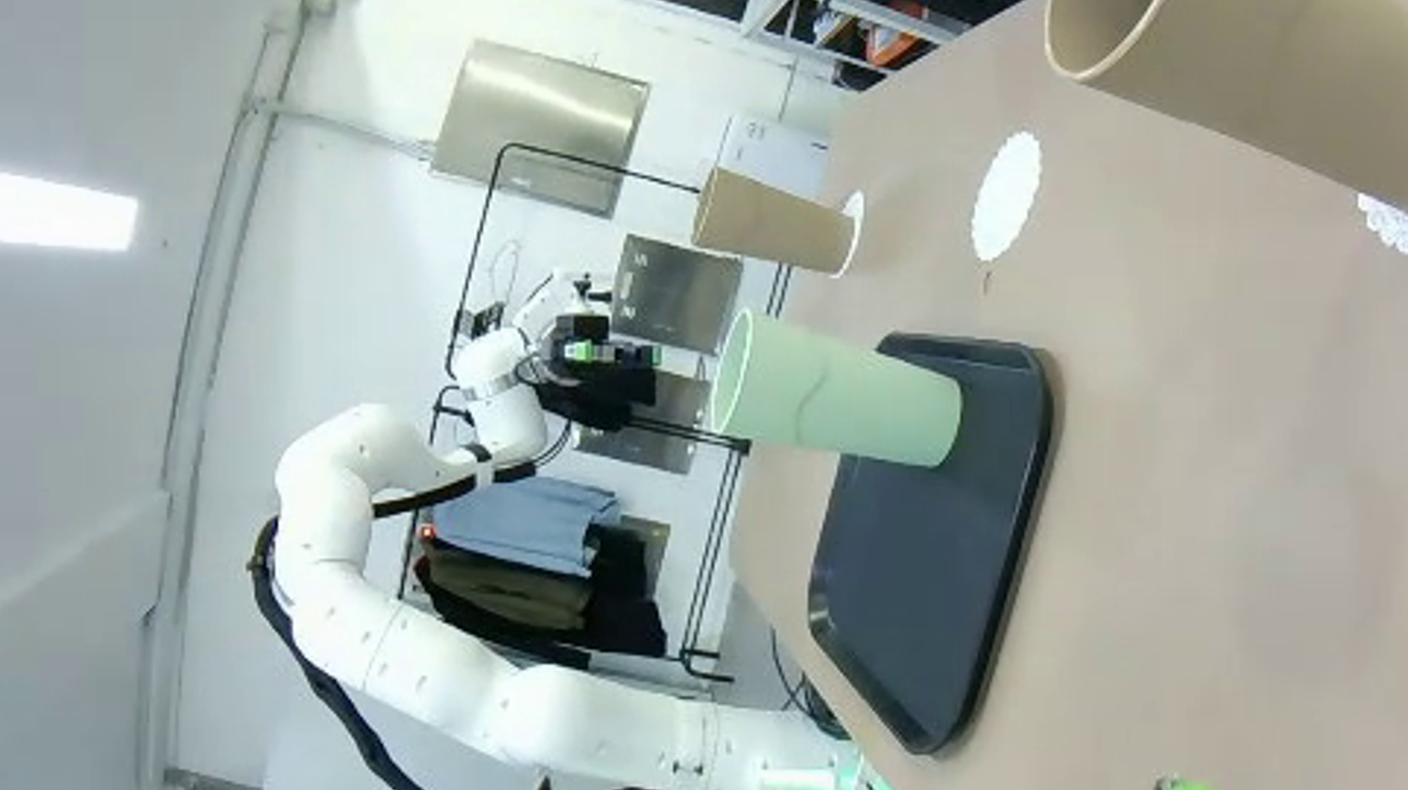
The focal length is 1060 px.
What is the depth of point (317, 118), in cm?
389.1
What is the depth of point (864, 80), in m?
3.791
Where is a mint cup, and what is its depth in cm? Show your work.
Pixel: (806, 387)
Opposite edges: (721, 369), (956, 428)
Apparent size = √((956 - 721)² + (428 - 369)²) = 242 px
Actual size ≈ 16.6 cm
Distance = focal length · actual size / apparent size = 1060 · 16.6 / 242 = 72.7 cm
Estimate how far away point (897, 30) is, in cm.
321.1
